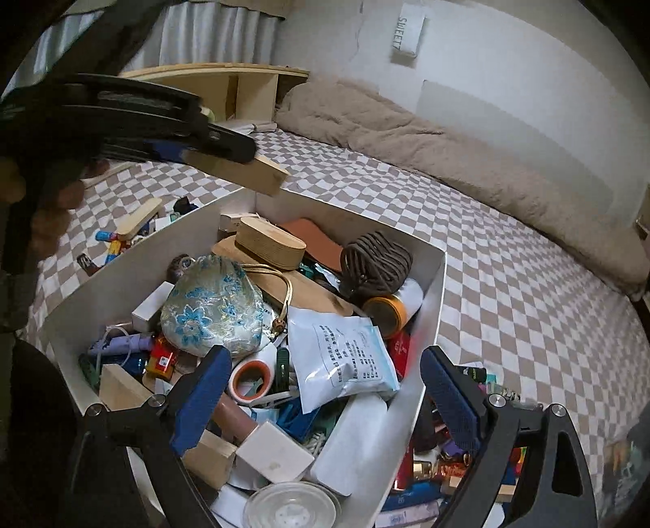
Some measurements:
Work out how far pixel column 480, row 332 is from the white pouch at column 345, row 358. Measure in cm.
27.7 centimeters

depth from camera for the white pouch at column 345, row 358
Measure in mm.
158 millimeters

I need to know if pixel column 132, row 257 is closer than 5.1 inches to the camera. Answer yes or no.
no

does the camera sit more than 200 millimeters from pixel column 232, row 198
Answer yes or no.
yes

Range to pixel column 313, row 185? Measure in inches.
23.6 inches

